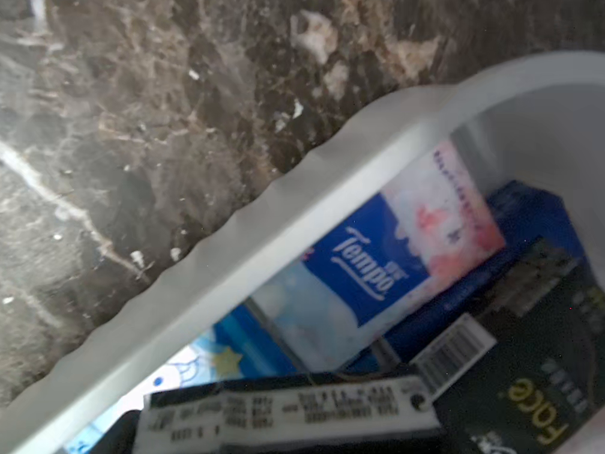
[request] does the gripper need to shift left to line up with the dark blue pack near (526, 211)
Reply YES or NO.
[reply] NO
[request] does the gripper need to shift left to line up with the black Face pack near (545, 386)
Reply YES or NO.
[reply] NO
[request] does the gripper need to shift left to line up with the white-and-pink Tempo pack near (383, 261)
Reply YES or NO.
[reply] NO
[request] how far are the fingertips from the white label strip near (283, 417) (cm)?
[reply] 1.5 cm
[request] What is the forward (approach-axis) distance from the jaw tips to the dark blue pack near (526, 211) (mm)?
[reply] 57 mm
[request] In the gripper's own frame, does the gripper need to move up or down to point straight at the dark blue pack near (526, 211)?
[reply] up
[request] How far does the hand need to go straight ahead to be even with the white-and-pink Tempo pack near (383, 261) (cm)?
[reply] 3.6 cm
